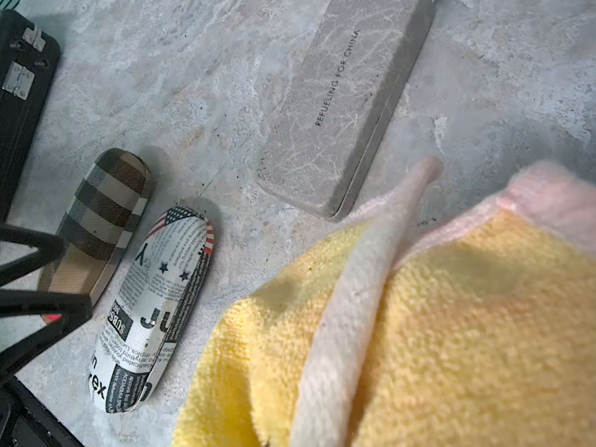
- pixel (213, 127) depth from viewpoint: 347 mm.
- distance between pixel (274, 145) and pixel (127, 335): 173 mm.
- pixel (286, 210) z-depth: 287 mm.
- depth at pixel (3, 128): 446 mm.
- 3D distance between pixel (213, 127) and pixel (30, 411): 315 mm.
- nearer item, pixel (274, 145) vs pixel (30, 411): Pixel (274, 145).
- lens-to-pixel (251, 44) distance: 354 mm.
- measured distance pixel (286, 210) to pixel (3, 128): 384 mm.
